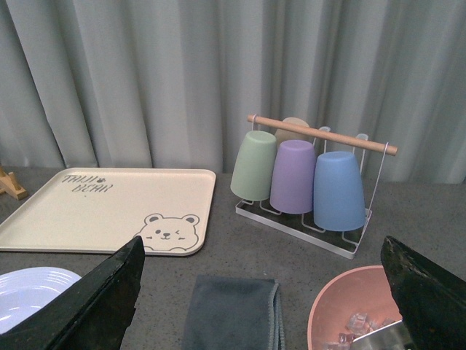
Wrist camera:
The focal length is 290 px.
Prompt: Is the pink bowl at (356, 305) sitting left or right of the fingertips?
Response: right

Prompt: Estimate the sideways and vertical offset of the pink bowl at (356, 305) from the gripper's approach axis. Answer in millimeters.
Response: right by 134 mm; down by 225 mm

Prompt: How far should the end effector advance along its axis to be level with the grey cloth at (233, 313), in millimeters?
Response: approx. 163 mm

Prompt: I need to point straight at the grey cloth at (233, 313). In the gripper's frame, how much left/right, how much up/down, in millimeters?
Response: left by 9 mm; down by 271 mm

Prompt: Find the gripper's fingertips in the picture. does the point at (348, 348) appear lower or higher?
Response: lower

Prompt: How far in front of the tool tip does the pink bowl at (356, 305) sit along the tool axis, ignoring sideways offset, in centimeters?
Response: approx. 14.0 cm

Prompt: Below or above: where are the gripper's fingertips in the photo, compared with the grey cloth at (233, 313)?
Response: above

